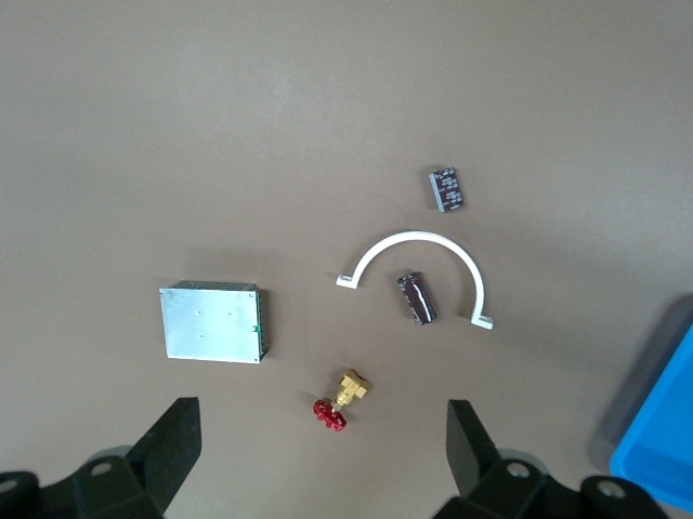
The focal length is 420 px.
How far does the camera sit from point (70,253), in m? Estimated at 0.585 m.
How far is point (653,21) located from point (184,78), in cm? About 52.8 cm.
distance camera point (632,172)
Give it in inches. 18.6 in from the camera.
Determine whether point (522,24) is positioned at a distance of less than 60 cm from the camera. yes
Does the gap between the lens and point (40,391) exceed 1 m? no
